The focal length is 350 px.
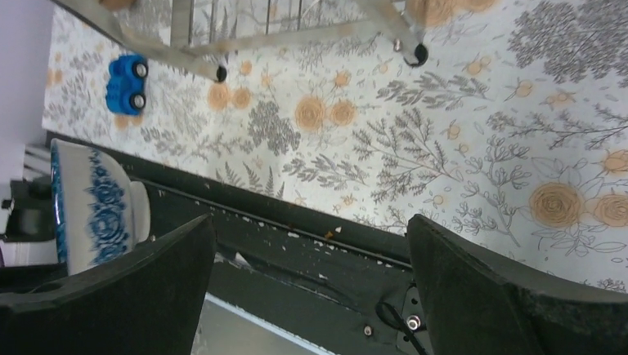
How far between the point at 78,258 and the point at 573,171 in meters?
0.377

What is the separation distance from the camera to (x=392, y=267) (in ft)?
1.214

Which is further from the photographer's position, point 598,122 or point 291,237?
point 291,237

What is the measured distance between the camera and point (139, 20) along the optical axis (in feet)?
1.832

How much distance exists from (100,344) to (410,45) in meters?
0.315

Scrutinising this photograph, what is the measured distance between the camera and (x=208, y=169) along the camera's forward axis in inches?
19.33

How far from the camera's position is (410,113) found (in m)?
0.360

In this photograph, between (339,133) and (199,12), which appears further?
(199,12)

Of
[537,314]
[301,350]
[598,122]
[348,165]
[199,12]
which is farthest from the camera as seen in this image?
[199,12]

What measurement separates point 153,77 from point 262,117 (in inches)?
8.78

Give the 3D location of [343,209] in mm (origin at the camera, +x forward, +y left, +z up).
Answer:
(396, -33, -36)

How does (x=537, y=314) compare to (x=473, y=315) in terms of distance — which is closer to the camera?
(x=537, y=314)

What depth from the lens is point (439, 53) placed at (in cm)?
34.6

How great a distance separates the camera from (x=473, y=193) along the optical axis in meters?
0.334

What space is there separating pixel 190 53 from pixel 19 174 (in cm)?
59.0

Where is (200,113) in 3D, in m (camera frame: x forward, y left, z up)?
(0.497, 0.160, 0.090)

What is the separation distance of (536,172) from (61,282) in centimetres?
34.3

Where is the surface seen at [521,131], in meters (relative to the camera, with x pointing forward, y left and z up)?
(0.314, -0.185, 0.041)

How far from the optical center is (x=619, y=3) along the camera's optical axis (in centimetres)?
28.1

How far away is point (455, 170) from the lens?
341 mm

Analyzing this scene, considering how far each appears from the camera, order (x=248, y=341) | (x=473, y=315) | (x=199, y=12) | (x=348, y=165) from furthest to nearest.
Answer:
(x=199, y=12), (x=248, y=341), (x=348, y=165), (x=473, y=315)

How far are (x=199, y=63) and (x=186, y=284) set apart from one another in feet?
1.272

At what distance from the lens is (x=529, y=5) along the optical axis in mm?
310
